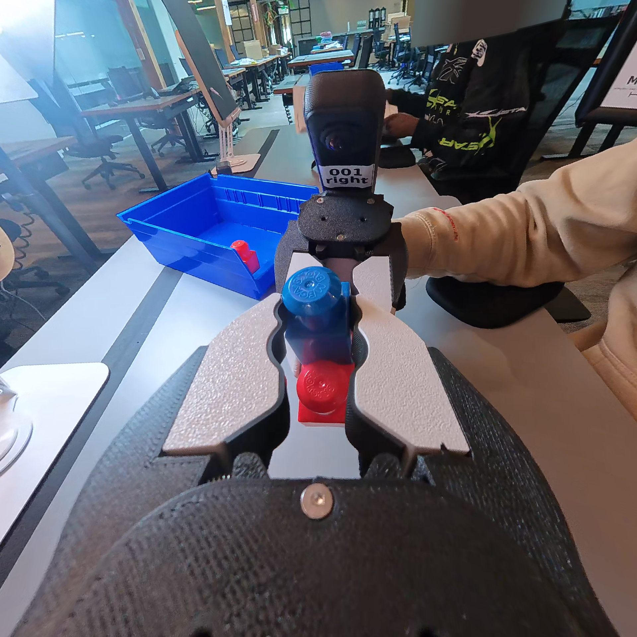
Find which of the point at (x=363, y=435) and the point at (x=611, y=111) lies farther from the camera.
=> the point at (x=611, y=111)
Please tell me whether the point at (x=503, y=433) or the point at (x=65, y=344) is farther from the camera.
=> the point at (x=65, y=344)
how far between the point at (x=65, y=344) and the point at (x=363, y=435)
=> 506 mm
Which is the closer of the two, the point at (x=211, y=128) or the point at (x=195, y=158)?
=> the point at (x=195, y=158)
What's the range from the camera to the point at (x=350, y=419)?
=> 75 mm
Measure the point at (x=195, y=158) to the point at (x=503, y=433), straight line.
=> 4570 mm
